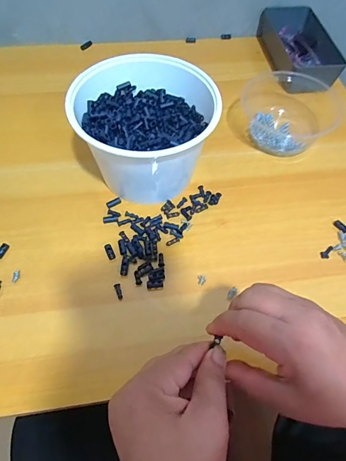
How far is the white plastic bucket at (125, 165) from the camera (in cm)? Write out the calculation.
Edges: (65, 112), (222, 112)
True span: about 19.7 cm
Span in pixels = 222 - 65 = 157 px
Focal length: about 350 px
Depth = focal length * true span / span in pixels = 350 * 19.7 / 157 = 43.9 cm
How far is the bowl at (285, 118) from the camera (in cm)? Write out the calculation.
Edges: (241, 107), (344, 107)
True span: about 15.4 cm
Span in pixels = 344 - 241 = 103 px
Depth = focal length * true span / span in pixels = 350 * 15.4 / 103 = 52.3 cm
